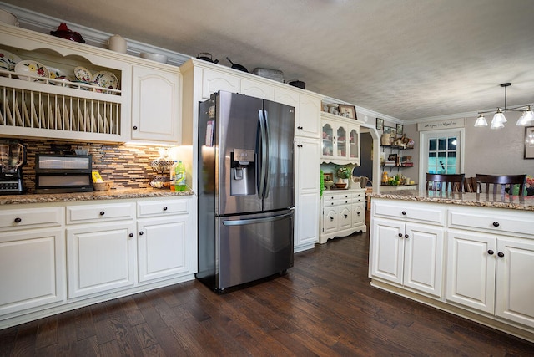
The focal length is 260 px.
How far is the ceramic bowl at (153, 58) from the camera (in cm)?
261.8
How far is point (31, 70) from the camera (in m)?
2.152
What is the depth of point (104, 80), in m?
2.544
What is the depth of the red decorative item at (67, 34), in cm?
222.9
